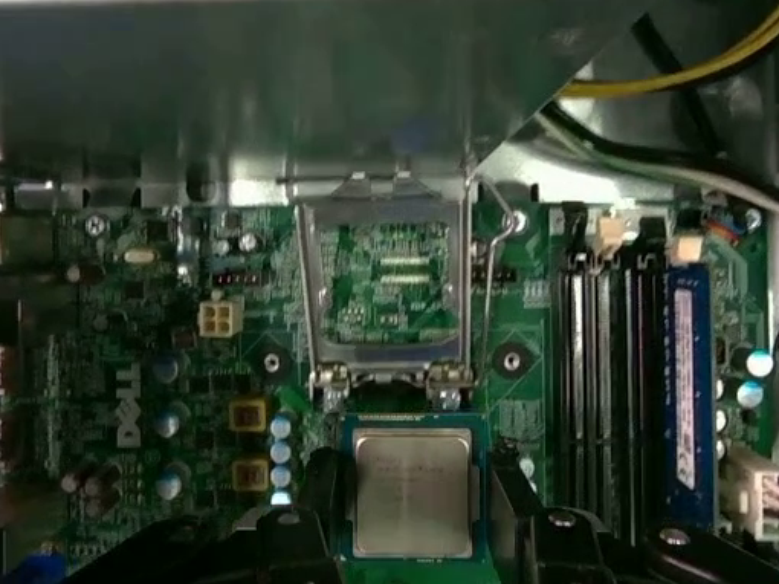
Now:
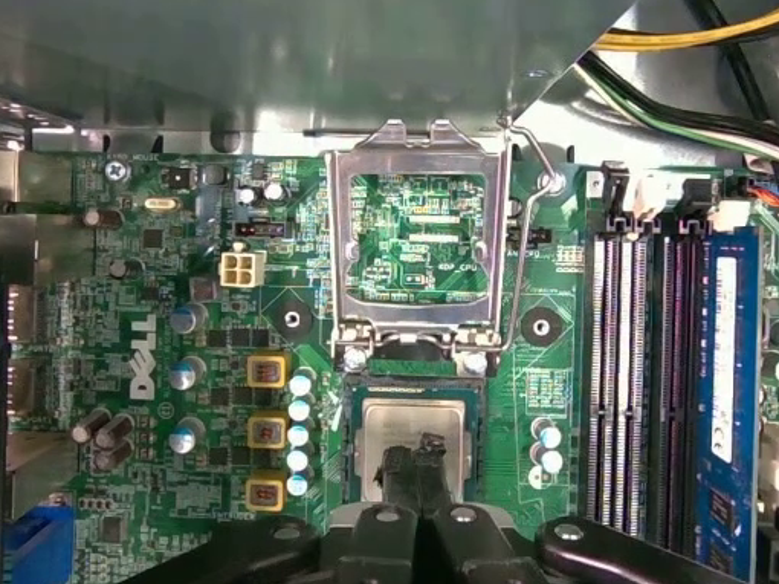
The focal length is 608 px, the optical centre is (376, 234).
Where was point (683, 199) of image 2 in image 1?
[640, 235]
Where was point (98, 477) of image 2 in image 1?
[88, 525]
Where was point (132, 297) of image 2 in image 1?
[115, 347]
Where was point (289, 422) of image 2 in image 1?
[271, 464]
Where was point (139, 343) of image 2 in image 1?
[124, 391]
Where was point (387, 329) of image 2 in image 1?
[362, 370]
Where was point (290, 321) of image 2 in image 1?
[270, 365]
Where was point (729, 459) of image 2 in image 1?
[692, 485]
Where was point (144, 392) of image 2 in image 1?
[130, 439]
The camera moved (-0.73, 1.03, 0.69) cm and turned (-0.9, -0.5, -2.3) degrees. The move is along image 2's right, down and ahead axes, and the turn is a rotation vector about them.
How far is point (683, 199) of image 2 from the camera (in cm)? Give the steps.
Same point in image 1: (640, 235)
Lens distortion: small
Without the rotation = (640, 235) rotated by (0.9, 0.5, 2.3) degrees = (646, 236)
Disparity in x = 646 − 683 = -37 px
Pixels from centre = 646 − 376 = 270 px
Depth = (focal length × move right − pixels from centre × move ahead) ÷ disparity = (608 × (-0.73) − 270 × 0.69) ÷ (-37) = (-443.84 − 186.3) ÷ (-37) = -630.14 ÷ (-37) = 17.0 cm
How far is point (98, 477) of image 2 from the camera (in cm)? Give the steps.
Same point in image 1: (88, 525)
Lens distortion: small
Without the rotation = (88, 525) rotated by (0.9, 0.5, 2.3) degrees = (85, 501)
Disparity in y = 501 − 477 = 24 px
Pixels from centre = 501 − 234 = 267 px
Depth = (focal length × move down − pixels from centre × move ahead) ÷ disparity = (608 × 1.03 − 267 × 0.69) ÷ 24 = (626.24 − 184.23) ÷ 24 = 442.01 ÷ 24 = 18.4 cm
